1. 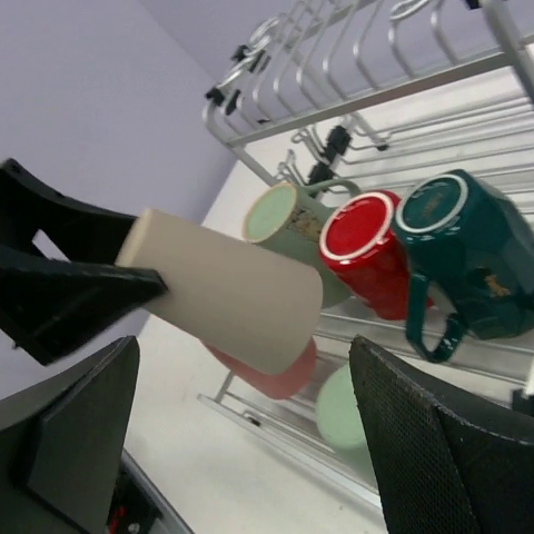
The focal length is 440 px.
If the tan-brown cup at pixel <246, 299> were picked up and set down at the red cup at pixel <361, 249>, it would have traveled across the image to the right.
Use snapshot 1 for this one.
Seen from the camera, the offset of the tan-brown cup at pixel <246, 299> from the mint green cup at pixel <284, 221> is 34mm left, 63mm down and 130mm back.
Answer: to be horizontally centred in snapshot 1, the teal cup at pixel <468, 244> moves left.
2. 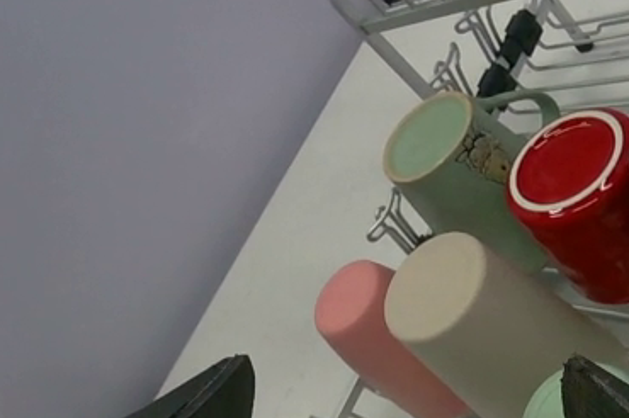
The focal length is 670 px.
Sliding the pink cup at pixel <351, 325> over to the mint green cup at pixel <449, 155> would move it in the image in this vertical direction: up.
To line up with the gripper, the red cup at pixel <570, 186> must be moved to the left in this image.
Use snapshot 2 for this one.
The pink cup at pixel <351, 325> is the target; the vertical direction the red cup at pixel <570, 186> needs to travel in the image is down.
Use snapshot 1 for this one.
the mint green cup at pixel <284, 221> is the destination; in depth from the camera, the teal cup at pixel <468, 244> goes farther
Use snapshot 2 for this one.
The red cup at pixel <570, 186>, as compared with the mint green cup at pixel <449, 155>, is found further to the right in the image.
